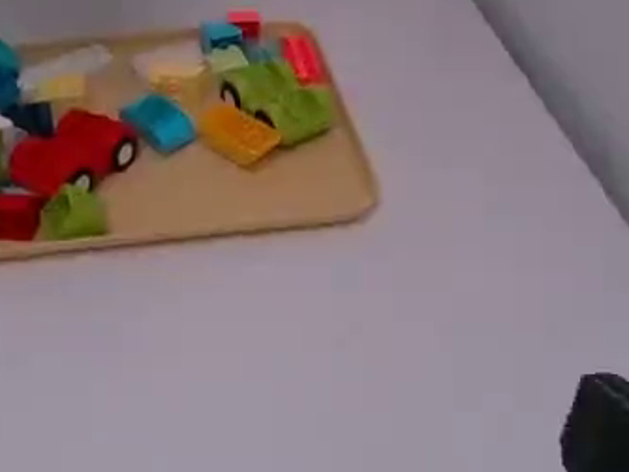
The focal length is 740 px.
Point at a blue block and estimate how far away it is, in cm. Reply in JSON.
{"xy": [151, 113], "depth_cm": 59.4}
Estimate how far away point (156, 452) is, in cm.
39.9
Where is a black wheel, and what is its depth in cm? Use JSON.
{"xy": [126, 151], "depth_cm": 56.9}
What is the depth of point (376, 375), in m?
0.431
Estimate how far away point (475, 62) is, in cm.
67.7
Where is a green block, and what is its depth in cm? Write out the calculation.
Pixel: (76, 215)
Endpoints: (42, 212), (106, 212)
Apparent size = 106 - 42 = 64 px
Physical size ≈ 4.7 cm
Distance from the camera = focal length × physical size / apparent size = 740 × 4.7 / 64 = 54.3 cm
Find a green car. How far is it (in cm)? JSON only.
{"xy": [263, 89], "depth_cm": 60.8}
